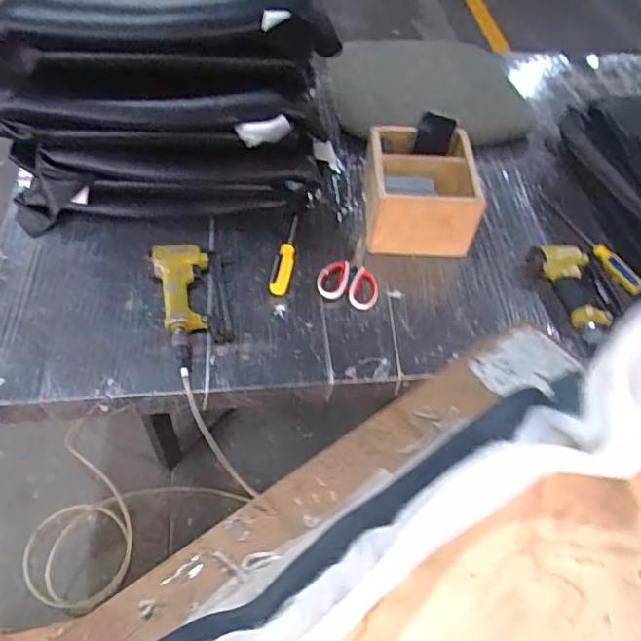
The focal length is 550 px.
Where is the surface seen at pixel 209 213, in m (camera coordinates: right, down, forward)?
(-0.228, -0.220, 1.134)

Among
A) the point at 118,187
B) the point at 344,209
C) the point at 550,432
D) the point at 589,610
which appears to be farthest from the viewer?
the point at 344,209

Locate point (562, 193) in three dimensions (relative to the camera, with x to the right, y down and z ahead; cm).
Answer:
(59.8, -31.4, 135.7)

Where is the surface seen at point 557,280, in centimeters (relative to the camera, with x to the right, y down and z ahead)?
(46.0, -7.8, 106.4)

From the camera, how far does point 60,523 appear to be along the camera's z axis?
148.8 cm

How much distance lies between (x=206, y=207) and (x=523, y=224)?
2.213 ft

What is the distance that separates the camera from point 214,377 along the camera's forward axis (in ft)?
2.908

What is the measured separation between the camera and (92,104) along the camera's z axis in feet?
2.964

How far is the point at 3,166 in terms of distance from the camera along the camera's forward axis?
7.856 feet

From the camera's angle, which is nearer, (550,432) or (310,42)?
(550,432)

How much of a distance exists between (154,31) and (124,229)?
407 mm

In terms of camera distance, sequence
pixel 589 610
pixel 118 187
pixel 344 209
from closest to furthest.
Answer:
pixel 589 610 < pixel 118 187 < pixel 344 209

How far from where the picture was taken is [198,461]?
164.2cm

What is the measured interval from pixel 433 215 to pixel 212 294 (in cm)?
43.4

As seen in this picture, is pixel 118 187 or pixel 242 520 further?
pixel 118 187

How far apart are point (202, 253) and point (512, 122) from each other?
1.023m

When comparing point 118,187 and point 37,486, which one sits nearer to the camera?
point 118,187

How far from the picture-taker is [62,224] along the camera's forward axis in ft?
3.503

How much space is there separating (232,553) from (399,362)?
0.550 meters

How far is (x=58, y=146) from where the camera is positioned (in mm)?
968

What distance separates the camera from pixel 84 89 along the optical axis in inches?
35.26

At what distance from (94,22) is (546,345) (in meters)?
0.798

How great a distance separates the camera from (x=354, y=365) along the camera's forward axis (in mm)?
926
